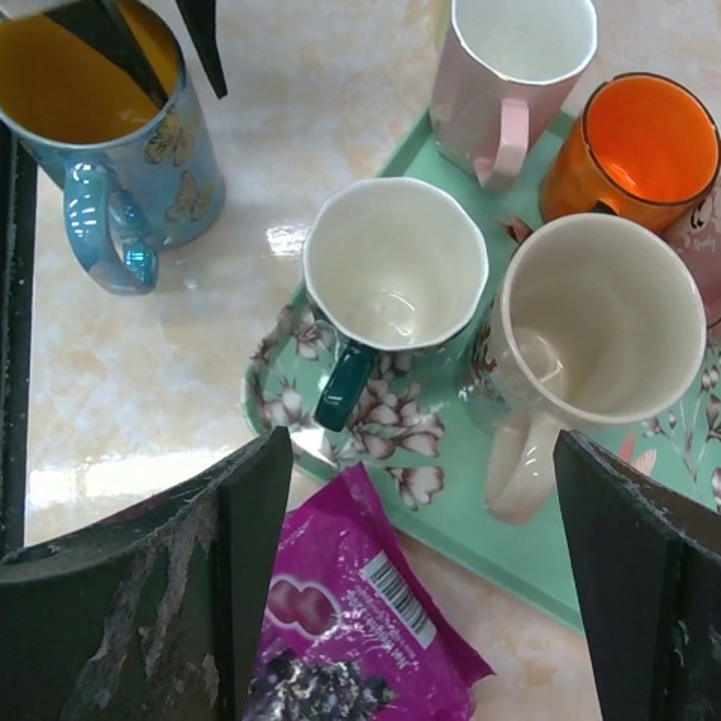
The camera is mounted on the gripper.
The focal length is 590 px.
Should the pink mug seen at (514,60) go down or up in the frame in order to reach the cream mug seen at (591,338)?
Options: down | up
down
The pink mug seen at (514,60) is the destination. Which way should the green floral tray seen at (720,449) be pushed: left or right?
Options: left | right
left
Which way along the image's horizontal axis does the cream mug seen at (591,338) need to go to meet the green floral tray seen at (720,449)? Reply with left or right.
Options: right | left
right
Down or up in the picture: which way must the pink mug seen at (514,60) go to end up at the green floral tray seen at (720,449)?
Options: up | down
down
